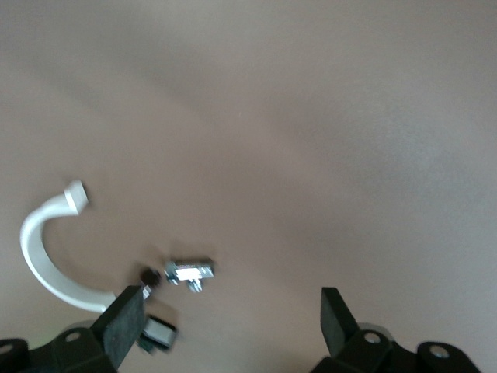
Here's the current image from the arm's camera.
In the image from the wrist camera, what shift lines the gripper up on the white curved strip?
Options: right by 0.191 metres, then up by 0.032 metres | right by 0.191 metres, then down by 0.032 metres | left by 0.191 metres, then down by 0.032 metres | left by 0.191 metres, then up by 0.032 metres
left by 0.191 metres, then up by 0.032 metres
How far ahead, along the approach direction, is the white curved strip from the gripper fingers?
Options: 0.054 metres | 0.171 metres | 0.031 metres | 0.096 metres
0.171 metres
